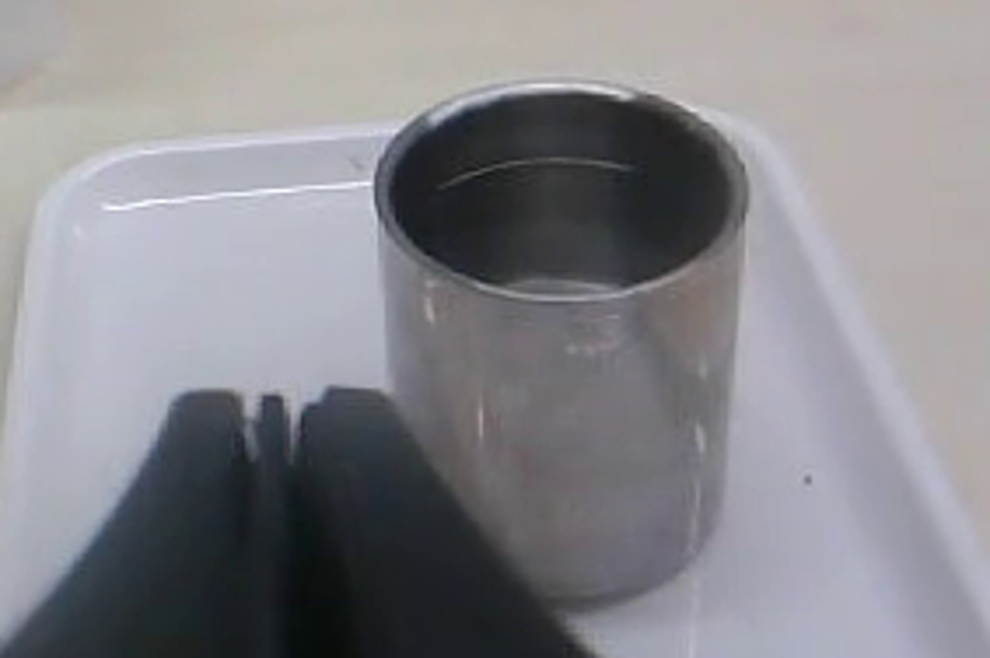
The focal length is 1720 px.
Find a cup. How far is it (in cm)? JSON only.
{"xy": [561, 337], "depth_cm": 30.4}
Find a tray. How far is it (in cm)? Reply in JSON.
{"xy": [872, 530], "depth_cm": 34.6}
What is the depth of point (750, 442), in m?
0.369
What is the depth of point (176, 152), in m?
0.463
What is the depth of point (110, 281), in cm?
43.5
